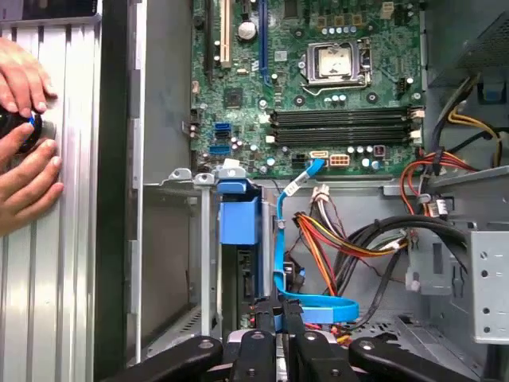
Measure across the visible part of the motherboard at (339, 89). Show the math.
Real size ≈ 25.4 cm
Edges: (192, 89), (421, 89)
Size in the image = 421 − 192 = 229 px
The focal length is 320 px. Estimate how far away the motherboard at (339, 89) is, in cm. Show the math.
Distance from the camera = focal length × real size ÷ size in the image = 320 × 25.4 ÷ 229 = 35.5 cm
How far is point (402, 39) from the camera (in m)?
0.332
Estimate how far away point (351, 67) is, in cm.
33.7
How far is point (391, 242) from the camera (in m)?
0.285
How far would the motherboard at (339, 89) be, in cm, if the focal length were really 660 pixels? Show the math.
Distance from the camera = focal length × real size ÷ size in the image = 660 × 25.4 ÷ 229 = 73.2 cm
